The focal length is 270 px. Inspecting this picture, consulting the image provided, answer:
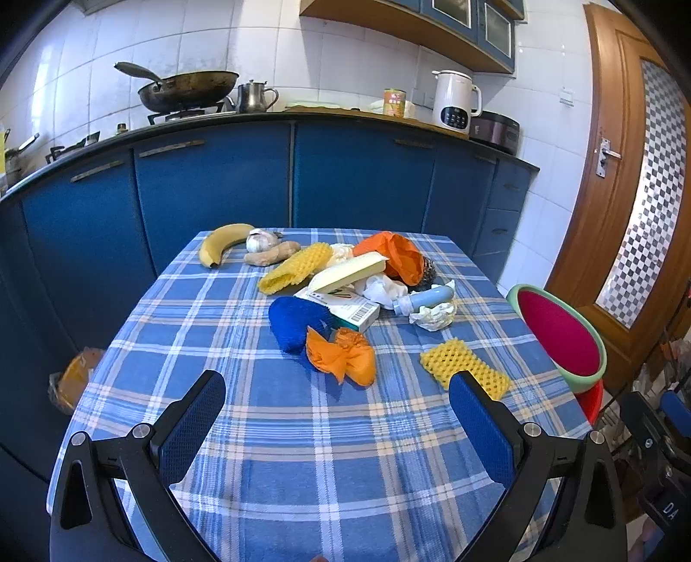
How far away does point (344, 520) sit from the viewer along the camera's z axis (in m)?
0.133

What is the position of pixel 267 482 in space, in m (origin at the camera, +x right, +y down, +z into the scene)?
(-0.051, 0.134, 0.152)

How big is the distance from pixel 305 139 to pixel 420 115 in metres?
0.965

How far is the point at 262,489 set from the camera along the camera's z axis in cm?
14.7

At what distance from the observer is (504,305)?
35.4 cm

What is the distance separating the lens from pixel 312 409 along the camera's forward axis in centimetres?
21.0

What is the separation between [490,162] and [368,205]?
1.971 feet

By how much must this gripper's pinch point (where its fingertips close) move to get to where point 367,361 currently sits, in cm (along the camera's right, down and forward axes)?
(2.5, 2.4, 10.1)

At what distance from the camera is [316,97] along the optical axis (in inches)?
35.71

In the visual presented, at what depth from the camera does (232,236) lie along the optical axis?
438mm

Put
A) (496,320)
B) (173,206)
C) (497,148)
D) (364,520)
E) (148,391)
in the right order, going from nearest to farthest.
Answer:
1. (364,520)
2. (148,391)
3. (496,320)
4. (173,206)
5. (497,148)

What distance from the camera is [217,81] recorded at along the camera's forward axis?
1.641 ft

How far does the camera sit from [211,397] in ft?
0.305

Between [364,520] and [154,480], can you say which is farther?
[364,520]

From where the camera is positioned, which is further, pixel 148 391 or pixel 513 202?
pixel 513 202

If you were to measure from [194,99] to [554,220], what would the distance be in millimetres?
1594

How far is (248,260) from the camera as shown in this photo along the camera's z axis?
38.8 cm

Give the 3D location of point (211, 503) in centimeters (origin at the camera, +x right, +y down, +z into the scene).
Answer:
(-9.1, 14.7, 12.9)

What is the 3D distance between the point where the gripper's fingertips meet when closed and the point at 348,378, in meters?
0.117

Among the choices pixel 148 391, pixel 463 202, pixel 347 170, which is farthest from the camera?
pixel 463 202

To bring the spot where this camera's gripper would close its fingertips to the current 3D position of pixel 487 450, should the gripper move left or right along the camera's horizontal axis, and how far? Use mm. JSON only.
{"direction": "right", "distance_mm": 51}

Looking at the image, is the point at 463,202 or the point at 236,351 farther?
the point at 463,202

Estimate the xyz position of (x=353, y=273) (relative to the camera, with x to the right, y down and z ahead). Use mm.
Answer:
(15, -23, 275)

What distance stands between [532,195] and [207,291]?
4.952 ft

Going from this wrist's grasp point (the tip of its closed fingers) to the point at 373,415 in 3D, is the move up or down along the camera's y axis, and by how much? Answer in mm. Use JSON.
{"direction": "down", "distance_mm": 67}

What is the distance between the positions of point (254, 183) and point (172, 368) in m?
0.488

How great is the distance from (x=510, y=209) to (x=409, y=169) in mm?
744
